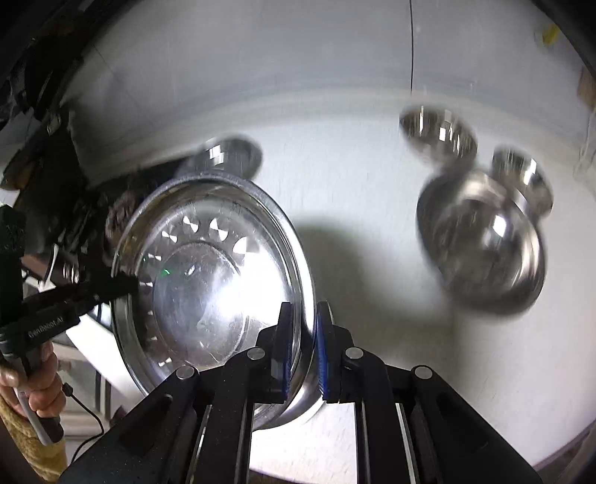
For this image, determine the depth of the big bowl located at [484, 246]. Reply in plain English. Somewhere near 21.7 cm.
For this image, determine the depth of point [380, 170]. Reply in plain English. Somewhere near 30.2 cm.
For this image, determine the depth of point [160, 114]. Reply in plain English. Somewhere near 40.9 cm.
For this image, determine the depth of point [203, 384]. Reply in plain English. Somewhere near 6.9 cm.
